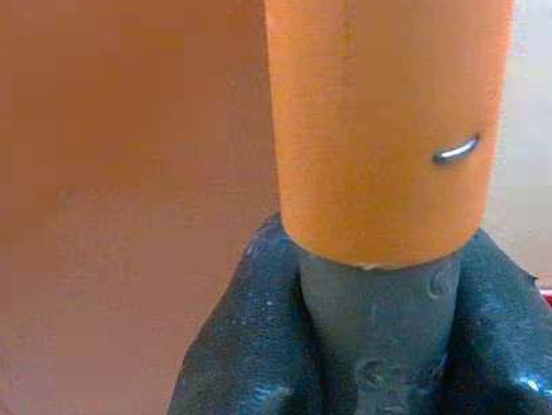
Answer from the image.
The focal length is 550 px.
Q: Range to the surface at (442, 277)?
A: 0.060 meters.
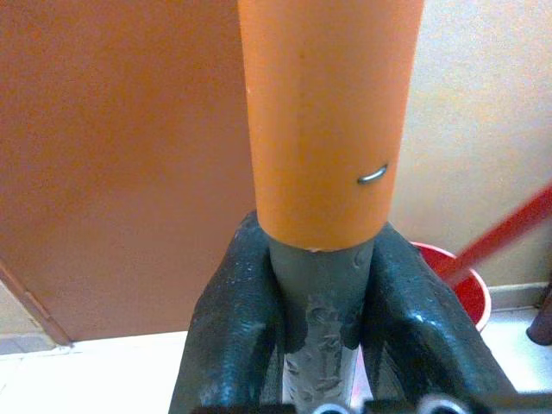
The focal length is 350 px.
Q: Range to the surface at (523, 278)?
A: 0.919 meters.
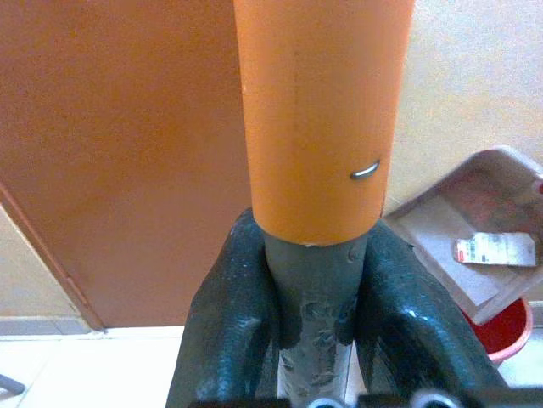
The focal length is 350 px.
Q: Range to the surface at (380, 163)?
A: 0.056 meters.
